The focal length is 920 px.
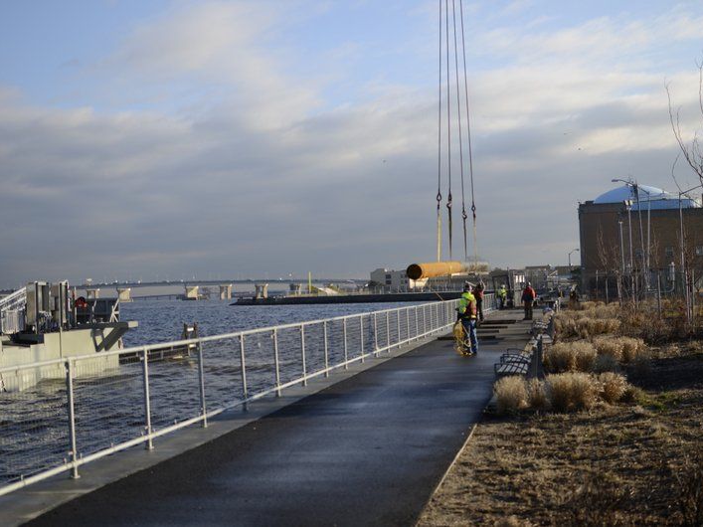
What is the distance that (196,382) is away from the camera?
2188cm

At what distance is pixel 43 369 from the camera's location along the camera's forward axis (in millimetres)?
8888

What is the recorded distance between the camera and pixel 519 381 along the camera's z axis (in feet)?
41.9

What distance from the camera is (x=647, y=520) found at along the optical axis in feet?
21.6

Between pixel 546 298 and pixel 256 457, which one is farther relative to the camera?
pixel 546 298

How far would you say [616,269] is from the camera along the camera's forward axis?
41017 mm

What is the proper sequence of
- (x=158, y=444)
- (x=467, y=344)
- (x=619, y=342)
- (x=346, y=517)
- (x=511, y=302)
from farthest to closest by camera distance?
(x=511, y=302) > (x=467, y=344) > (x=619, y=342) > (x=158, y=444) > (x=346, y=517)

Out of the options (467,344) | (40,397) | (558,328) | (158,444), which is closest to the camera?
(40,397)

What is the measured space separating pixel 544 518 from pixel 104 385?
5.61 meters

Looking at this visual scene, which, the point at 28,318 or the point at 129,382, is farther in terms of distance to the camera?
the point at 28,318

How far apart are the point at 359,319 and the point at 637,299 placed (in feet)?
58.8

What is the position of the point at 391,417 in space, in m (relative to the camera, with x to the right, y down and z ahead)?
(0.54, 2.07, 12.35)

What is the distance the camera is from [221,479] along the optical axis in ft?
28.3

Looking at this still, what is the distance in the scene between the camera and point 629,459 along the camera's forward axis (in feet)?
29.3

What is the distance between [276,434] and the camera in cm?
1119

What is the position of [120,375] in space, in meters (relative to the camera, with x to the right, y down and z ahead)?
(-2.77, 1.34, 11.05)

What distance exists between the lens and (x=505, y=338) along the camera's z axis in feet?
97.5

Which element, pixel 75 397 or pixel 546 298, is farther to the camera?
pixel 546 298

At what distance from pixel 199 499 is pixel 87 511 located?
917mm

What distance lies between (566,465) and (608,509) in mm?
2506

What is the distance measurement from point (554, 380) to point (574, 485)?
5124 millimetres

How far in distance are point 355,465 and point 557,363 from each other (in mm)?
9255

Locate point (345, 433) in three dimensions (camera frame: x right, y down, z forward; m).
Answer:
(-0.07, 2.05, 11.10)
